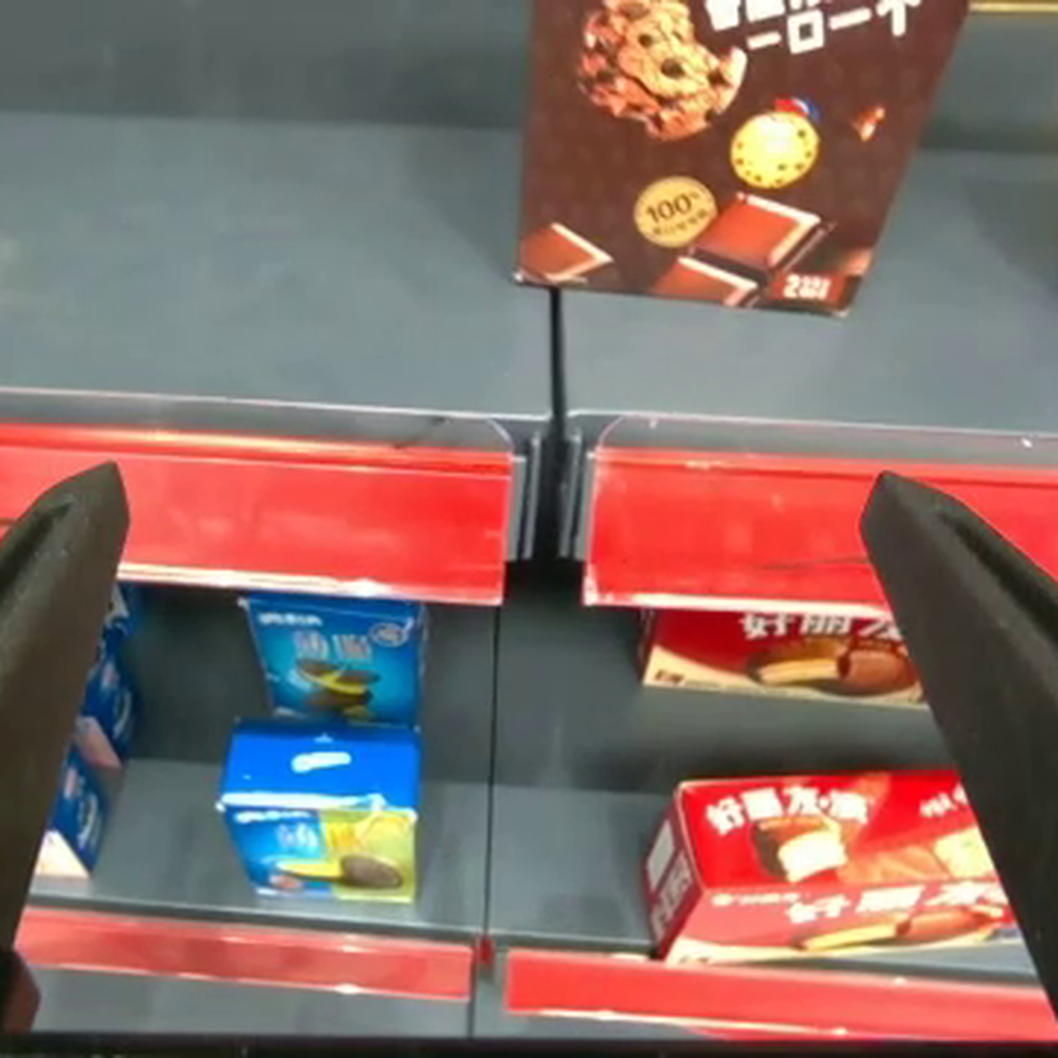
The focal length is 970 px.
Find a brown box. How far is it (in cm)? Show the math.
Position in the image: (727, 113)
Edge pixels: (528, 133), (910, 158)
Size in the image = √((910 − 528)² + (158 − 133)²) = 383 px
Physical size ≈ 8.7 cm
Depth = focal length × physical size ÷ size in the image = 970 × 8.7 ÷ 383 = 22.0 cm
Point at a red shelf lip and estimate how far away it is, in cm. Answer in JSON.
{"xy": [265, 512], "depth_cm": 24.0}
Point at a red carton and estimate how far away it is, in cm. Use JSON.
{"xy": [806, 865], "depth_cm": 45.9}
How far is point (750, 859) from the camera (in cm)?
46.2
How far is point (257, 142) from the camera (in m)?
0.32
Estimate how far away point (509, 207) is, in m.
0.29
